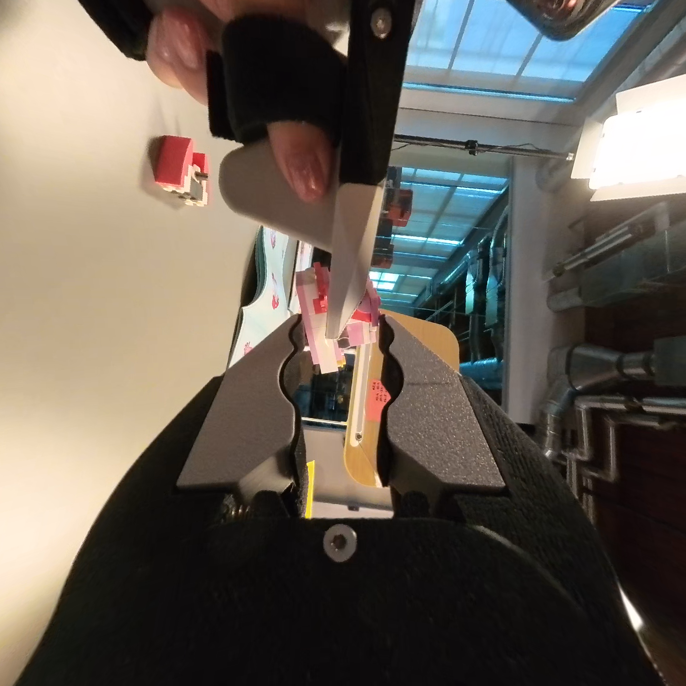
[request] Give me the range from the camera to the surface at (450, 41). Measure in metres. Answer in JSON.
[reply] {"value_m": 2.650}
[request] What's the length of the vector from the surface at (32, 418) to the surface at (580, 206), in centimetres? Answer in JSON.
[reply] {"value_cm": 433.8}
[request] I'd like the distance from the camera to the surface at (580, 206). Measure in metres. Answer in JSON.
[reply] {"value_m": 3.141}
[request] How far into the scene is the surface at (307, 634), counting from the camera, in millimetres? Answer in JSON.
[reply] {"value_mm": 41}
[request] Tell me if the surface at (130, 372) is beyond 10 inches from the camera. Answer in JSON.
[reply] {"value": false}
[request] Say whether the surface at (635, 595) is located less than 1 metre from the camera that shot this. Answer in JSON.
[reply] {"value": false}
